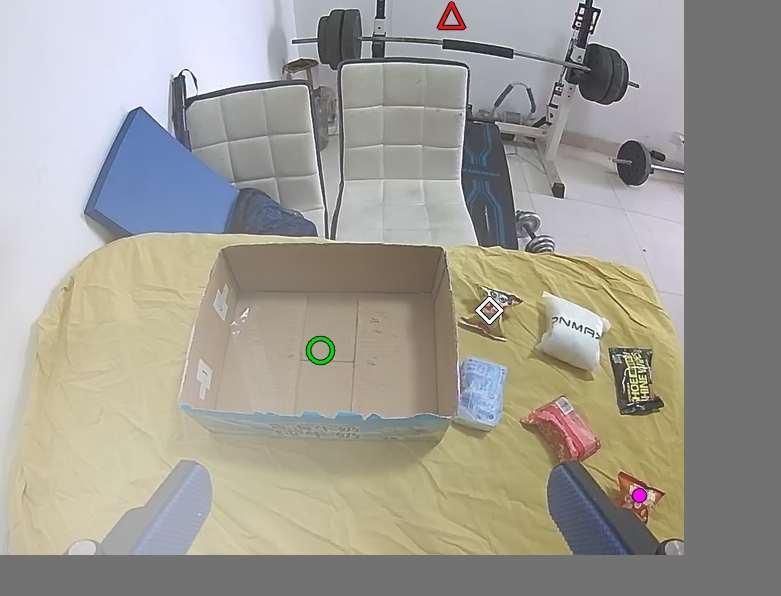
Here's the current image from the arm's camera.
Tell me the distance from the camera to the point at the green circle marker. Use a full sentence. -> The point at the green circle marker sits about 585 mm away.
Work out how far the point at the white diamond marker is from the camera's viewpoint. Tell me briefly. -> The depth is 574 mm.
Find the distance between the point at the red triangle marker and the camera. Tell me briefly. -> That's 1746 mm.
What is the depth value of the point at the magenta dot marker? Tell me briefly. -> About 369 mm.
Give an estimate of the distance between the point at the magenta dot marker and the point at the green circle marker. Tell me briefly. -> Around 494 mm, point to point.
